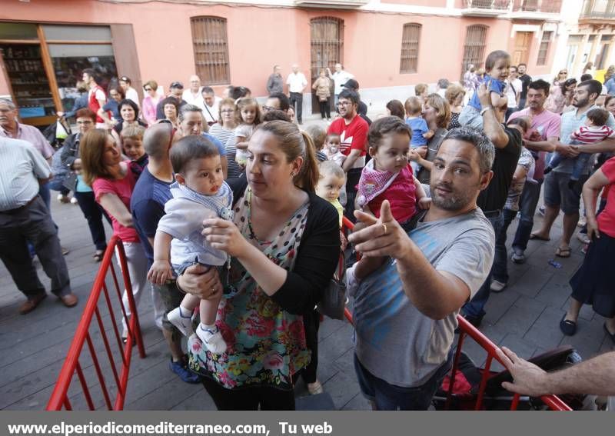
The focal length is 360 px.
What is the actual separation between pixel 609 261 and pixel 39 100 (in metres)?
11.9

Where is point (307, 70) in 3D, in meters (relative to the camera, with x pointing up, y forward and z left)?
(5.49, 13.31, 0.01)

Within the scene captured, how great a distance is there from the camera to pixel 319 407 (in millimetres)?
2545

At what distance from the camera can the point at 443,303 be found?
3.93 feet

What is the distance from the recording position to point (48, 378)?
2893 mm

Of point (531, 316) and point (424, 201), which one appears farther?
point (531, 316)

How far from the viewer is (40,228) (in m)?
3.54

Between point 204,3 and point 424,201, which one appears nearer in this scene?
point 424,201

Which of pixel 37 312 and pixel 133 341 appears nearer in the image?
pixel 133 341

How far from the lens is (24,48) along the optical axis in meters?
8.78

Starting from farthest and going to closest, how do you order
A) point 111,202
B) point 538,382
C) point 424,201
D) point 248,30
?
1. point 248,30
2. point 111,202
3. point 424,201
4. point 538,382

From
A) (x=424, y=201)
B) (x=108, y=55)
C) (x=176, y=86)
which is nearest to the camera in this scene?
(x=424, y=201)

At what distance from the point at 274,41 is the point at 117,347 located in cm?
1157

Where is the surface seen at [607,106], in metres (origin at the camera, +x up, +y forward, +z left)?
(1.62, 5.20, -4.36)

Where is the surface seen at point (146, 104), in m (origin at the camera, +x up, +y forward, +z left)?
(2.48, 7.80, 3.51)

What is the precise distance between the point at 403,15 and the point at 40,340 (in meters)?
16.6

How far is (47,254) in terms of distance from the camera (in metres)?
3.65

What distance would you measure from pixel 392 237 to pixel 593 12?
30131 millimetres

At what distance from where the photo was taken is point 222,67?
1170cm

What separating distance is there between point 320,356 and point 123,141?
2561 millimetres

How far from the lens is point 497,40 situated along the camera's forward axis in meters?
19.2

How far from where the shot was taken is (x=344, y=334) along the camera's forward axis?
3.34m

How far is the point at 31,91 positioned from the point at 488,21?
1999 cm
